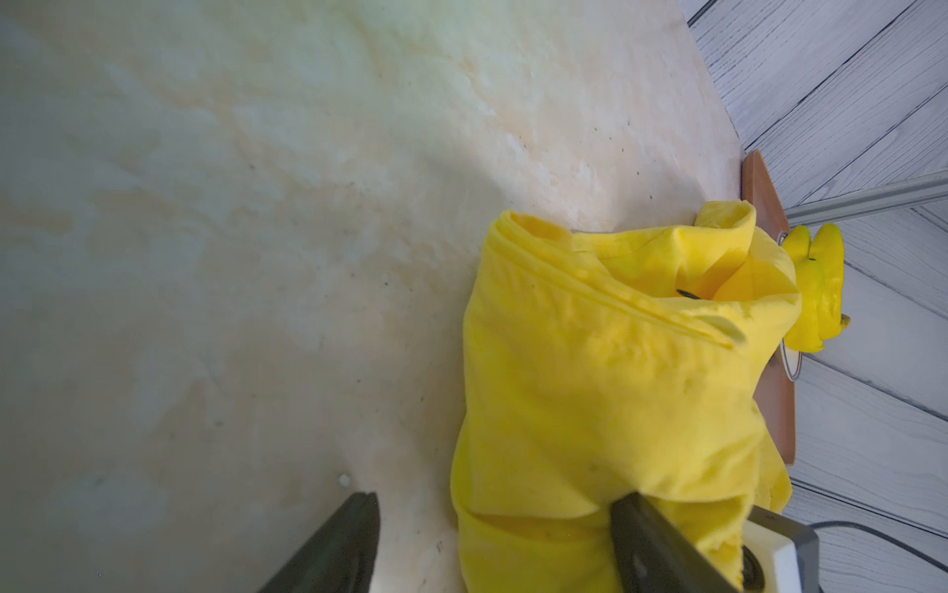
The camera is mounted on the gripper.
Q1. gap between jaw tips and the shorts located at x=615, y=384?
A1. 4.8 centimeters

